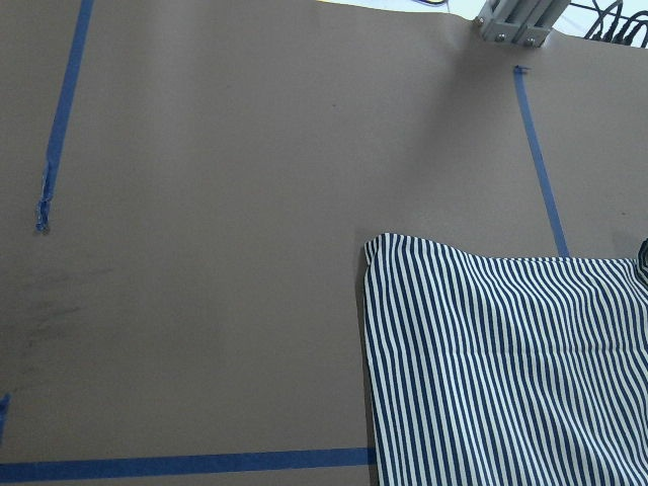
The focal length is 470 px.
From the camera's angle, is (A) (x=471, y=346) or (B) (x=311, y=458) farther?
(A) (x=471, y=346)

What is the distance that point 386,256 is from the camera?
350mm

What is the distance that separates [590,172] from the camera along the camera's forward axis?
426 mm

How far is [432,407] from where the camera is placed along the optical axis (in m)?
0.312

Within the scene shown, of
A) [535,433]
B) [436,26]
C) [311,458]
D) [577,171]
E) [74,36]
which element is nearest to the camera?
[311,458]

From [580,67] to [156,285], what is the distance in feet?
1.520

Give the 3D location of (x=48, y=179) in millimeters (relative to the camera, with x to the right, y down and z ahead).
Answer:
(-194, -46, 330)

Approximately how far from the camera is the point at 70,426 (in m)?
0.272

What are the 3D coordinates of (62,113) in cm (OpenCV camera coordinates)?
(-19.7, -9.9, 35.3)

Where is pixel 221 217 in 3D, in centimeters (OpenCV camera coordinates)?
(-7.5, -2.1, 34.3)

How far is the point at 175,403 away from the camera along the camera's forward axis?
0.942ft

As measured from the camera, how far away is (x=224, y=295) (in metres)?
0.320

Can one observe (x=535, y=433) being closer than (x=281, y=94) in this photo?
Yes

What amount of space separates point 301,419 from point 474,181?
0.239 m

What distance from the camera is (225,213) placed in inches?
13.59

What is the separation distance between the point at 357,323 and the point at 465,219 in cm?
12.9

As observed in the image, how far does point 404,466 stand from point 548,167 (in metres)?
0.285

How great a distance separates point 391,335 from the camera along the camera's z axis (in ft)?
1.078

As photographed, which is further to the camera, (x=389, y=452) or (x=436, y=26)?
(x=436, y=26)

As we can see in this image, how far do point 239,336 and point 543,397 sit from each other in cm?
21.5

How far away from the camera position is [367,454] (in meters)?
0.295

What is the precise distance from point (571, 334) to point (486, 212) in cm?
11.3

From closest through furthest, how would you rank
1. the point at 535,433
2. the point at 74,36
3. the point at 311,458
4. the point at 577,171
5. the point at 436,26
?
the point at 311,458 < the point at 535,433 < the point at 74,36 < the point at 577,171 < the point at 436,26
